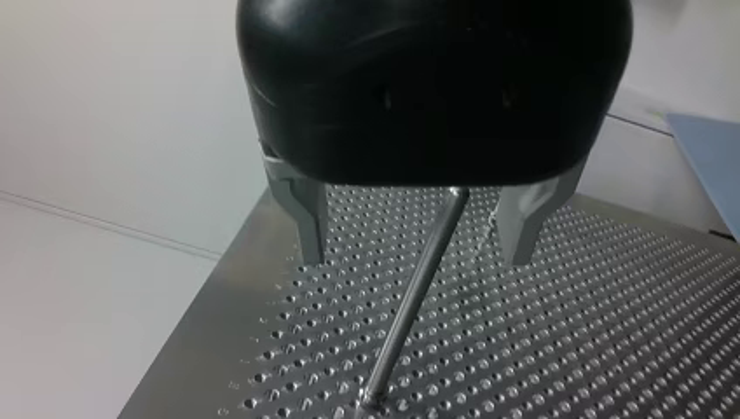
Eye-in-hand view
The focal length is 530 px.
From where this photo was taken, how far away is point (693, 147) (millimetres)? 1072
Measured from the camera, is point (82, 344) farther than the perforated worktop at (613, 334)? Yep
What's the z-distance of point (100, 123) from the camera (millimetres)? 1284
Is point (655, 212) more distant from the camera than 940 mm? Yep
Depth of point (316, 306) from the viewer (millimetres)? 400
What distance is point (142, 137) from the camera at (millimetres)? 1292
Estimate the distance from the camera to point (246, 138). Give it in millimetres. 1268
